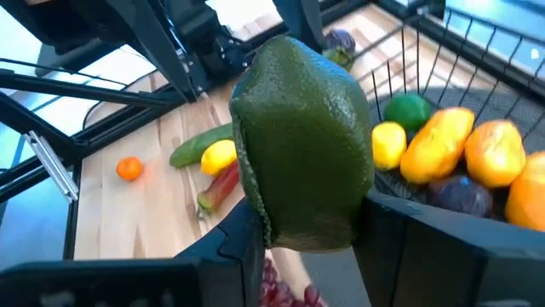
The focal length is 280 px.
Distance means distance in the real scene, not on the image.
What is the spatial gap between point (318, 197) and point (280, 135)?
2.4 centimetres

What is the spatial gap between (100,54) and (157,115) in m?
0.42

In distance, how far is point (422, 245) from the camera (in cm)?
5.7

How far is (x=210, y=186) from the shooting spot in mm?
417

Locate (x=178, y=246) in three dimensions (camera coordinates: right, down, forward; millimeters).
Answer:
(-148, 136, 409)

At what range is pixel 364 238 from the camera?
7.9cm

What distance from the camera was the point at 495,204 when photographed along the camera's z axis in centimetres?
29.5

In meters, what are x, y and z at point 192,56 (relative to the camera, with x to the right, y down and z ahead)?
(-0.175, -0.199, 0.560)

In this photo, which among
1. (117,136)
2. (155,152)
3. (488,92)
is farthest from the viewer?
(117,136)

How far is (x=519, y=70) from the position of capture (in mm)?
391

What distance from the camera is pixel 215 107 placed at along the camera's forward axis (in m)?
0.56

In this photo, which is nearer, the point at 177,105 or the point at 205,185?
the point at 205,185

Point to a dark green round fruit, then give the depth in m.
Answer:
(297, 146), 0.079 m

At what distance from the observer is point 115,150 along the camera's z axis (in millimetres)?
580

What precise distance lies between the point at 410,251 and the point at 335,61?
43.7cm

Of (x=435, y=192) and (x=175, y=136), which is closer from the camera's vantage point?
(x=435, y=192)

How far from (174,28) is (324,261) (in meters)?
0.45

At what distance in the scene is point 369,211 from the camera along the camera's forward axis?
7.9 centimetres
